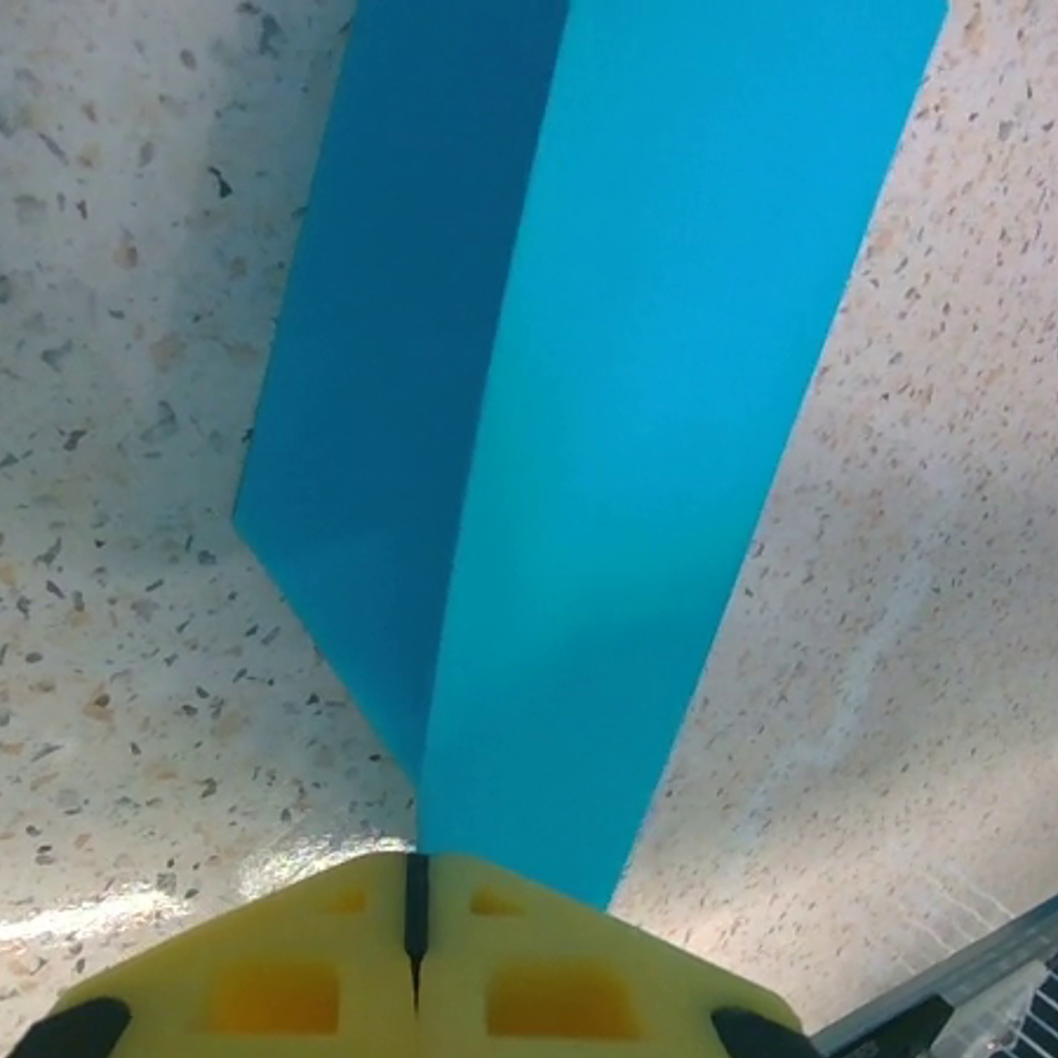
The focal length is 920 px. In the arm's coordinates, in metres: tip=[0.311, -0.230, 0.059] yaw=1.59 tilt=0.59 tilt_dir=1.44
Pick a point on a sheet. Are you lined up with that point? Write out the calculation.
Sheet: at (596, 447)
Going straight down, the gripper lands at: (227, 655)
Gap right in the picture: about 0.031 m
Gap up in the picture: about 0.036 m
Picture right, in the arm's axes = (cos(yaw), sin(yaw)) = (cos(1.59), sin(1.59)) = (-0.019, 1.000)
Picture up, in the arm's axes = (-sin(yaw), cos(yaw)) = (-1.000, -0.019)
Move = gap right * picture right + gap up * picture up = 0.031 * (-0.019, 1.000) + 0.036 * (-1.000, -0.019) = (-0.037, 0.030) m
New position = tip + move = (0.311, -0.230) + (-0.037, 0.030) = (0.274, -0.200) m
Length of the move = sqrt((-0.037)^2 + 0.030^2) = 0.048 m
Lined up (within 0.02 m)? 0.048 >= 0.02, so no
